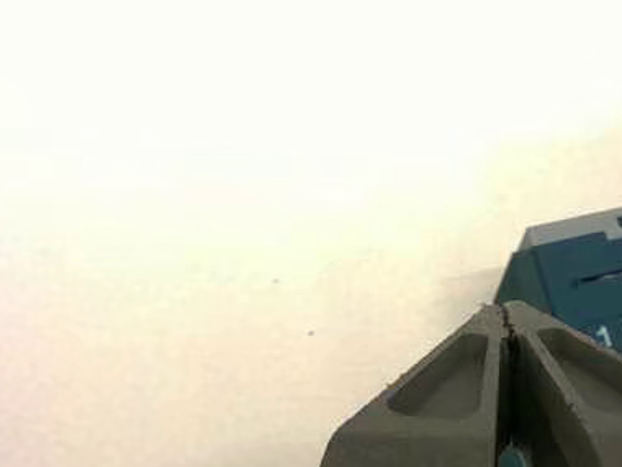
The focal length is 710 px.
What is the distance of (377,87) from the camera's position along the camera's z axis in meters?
0.47

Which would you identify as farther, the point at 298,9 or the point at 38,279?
the point at 298,9

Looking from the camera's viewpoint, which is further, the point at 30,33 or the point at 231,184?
the point at 30,33

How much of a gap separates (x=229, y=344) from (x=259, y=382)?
0.090 feet

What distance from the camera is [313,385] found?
1.308 feet

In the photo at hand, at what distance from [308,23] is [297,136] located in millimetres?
90

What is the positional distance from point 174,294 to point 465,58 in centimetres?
24.0

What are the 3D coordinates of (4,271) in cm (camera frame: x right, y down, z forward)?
(-17.0, 2.1, 44.6)

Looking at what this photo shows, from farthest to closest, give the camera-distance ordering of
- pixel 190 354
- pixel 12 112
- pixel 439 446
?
pixel 12 112, pixel 190 354, pixel 439 446

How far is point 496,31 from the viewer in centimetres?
47.7

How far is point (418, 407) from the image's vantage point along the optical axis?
9.1 centimetres

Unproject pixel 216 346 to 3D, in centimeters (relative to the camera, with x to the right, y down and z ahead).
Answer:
(-4.9, 6.2, 41.4)

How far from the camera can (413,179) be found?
440mm

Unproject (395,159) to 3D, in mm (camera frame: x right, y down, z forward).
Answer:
(54, -47, 446)

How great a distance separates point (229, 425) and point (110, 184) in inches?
6.52

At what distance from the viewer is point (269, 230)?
43.7 centimetres

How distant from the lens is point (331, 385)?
0.40 m

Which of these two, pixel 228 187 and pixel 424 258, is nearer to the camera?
pixel 424 258

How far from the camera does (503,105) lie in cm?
45.3

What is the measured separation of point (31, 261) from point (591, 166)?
340 mm

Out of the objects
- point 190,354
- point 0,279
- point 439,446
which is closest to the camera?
point 439,446

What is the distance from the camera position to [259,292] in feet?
1.39

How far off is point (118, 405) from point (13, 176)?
0.523ft
